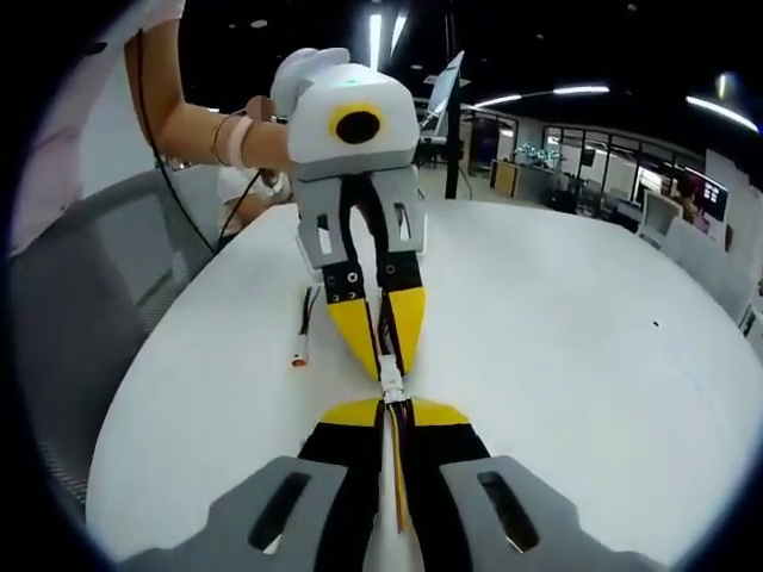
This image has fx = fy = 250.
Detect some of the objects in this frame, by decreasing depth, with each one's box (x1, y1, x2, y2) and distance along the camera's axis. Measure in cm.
- wooden cabinet: [490, 160, 519, 198]; 428.0 cm
- computer monitor: [420, 51, 464, 137]; 54.4 cm

